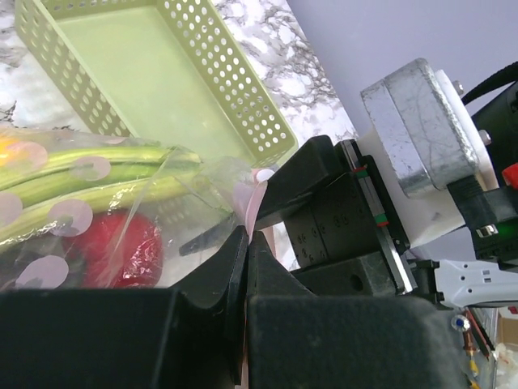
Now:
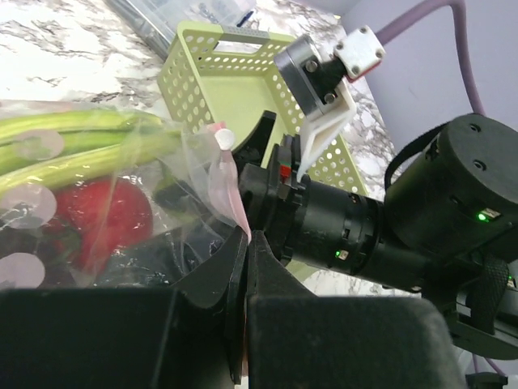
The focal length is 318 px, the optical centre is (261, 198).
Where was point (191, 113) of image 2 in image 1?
[65, 69]
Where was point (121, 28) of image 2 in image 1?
out of view
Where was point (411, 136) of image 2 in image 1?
[334, 46]
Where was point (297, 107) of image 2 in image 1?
[198, 36]
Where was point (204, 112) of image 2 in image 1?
[76, 65]
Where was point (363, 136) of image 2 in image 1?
[282, 55]
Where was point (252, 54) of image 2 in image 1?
out of view
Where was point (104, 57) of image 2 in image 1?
out of view
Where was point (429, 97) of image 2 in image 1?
[346, 0]
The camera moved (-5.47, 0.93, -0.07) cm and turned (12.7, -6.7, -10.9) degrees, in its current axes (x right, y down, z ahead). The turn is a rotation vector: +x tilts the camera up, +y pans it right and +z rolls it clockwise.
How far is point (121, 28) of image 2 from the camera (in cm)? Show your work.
Match in image 1: out of view, so can't triangulate
Depth ≈ 37.8 cm
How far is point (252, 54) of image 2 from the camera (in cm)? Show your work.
Match in image 1: out of view, so can't triangulate
Depth ≈ 43.5 cm
